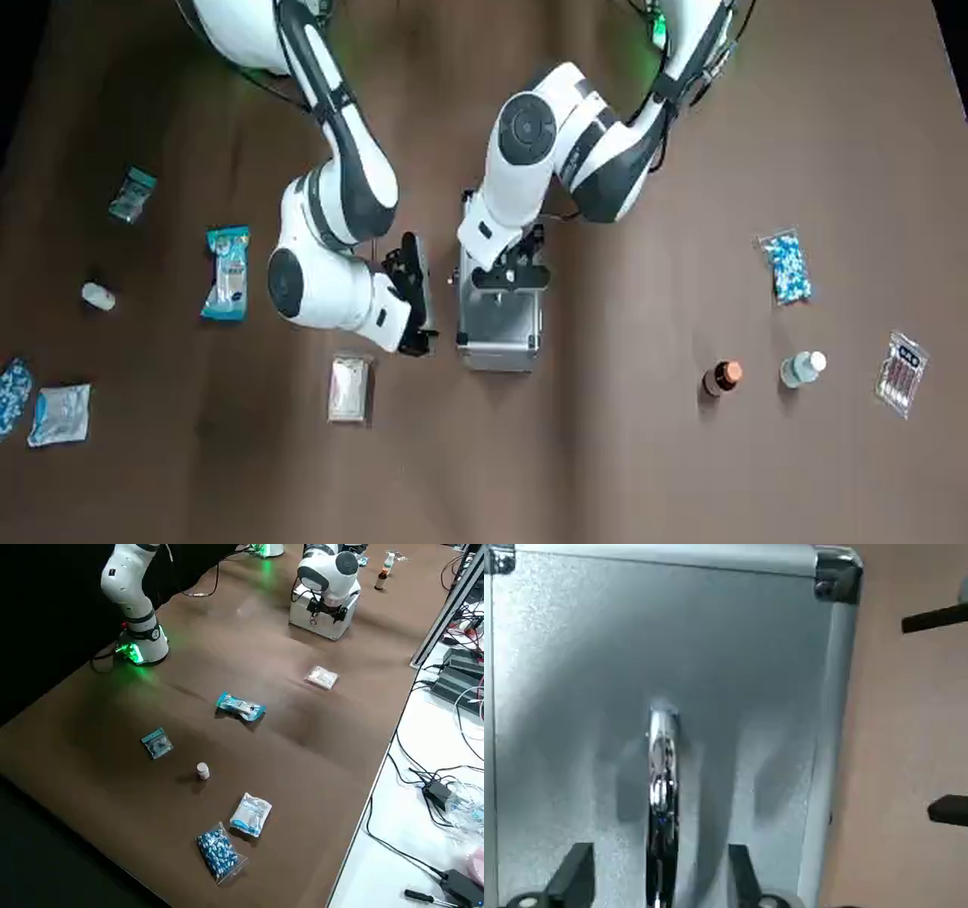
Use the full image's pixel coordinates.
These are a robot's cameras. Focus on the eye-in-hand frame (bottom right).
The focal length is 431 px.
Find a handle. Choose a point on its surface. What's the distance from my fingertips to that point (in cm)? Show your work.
Where the fingertips would meet: pixel (662, 864), depth: about 15.6 cm
Handle: pixel (662, 819), depth: about 14.2 cm
Forward = object depth - fingertip depth = 14.2 - 15.6 = -1.4 cm
Right of the fingertips: about 0.1 cm
Down from the fingertips: about -2.0 cm
Total distance = sqrt(forward^2 + right^2 + down^2) = sqrt((-1.4)^2 + 0.1^2 + (-2.0)^2) = 2.4 cm
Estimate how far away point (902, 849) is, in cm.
37.0
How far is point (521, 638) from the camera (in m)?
0.15
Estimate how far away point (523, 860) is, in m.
0.17
